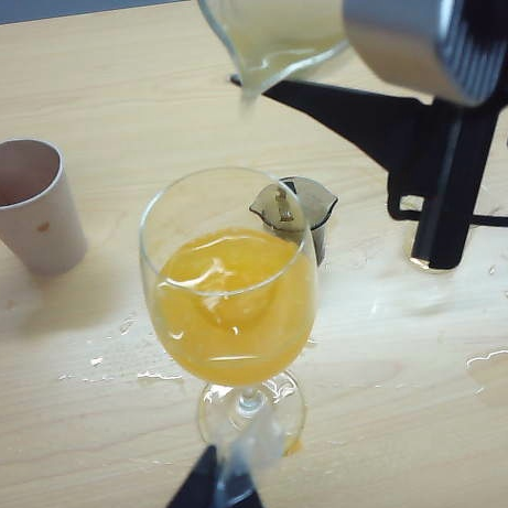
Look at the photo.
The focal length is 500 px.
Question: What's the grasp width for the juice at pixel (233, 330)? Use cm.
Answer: approximately 7.1 cm

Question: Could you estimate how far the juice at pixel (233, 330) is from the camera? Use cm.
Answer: approximately 20.2 cm

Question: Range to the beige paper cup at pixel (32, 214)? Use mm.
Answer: approximately 357 mm

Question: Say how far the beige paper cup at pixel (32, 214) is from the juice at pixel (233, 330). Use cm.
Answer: approximately 22.7 cm

